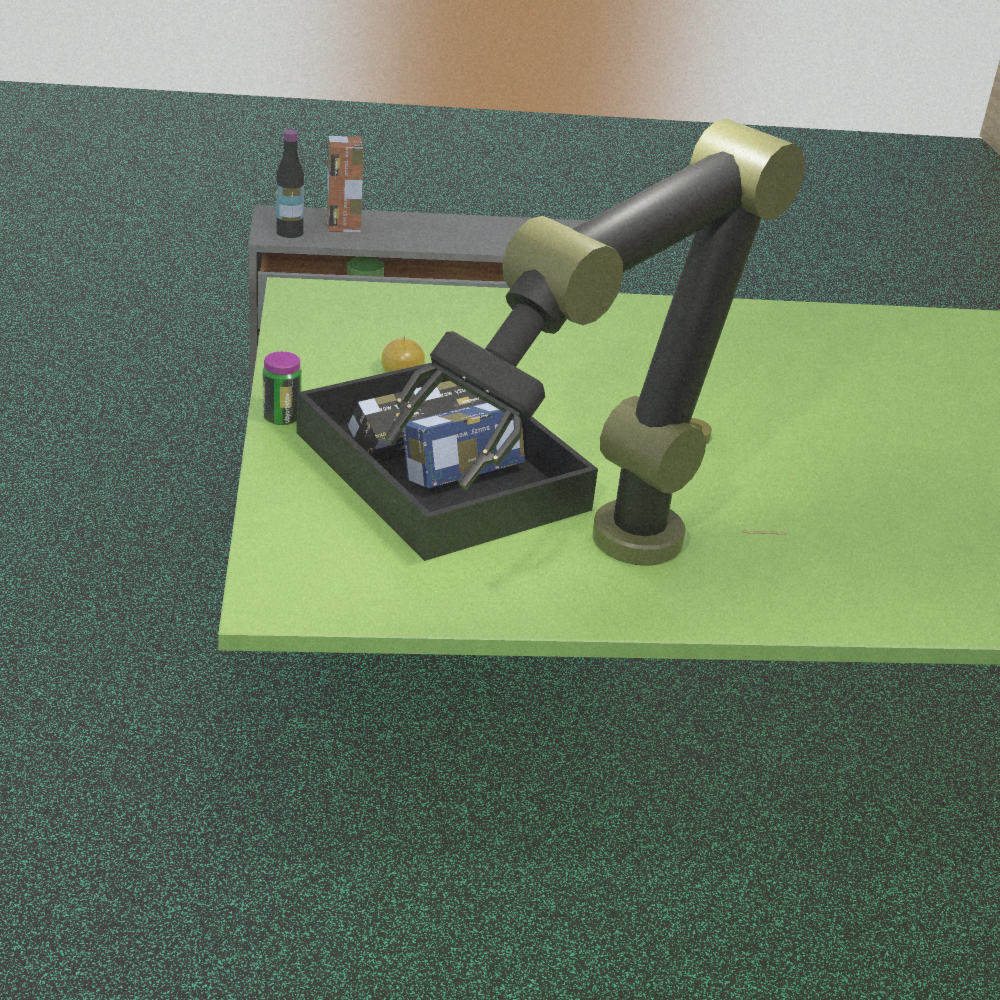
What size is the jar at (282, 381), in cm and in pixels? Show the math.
True span ≈ 11.8 cm
Edges: (282, 351), (282, 424)
Span in the image = 424 - 351 = 73 px
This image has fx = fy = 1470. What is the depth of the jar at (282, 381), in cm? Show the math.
Distance from the camera = focal length · true span / span in the image = 1470 · 11.8 / 73 = 237.6 cm
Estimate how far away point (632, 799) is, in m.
2.953
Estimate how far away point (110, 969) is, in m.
2.500
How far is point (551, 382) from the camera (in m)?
2.595
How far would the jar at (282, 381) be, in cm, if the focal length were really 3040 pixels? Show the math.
Distance from the camera = focal length · true span / span in the image = 3040 · 11.8 / 73 = 491.4 cm
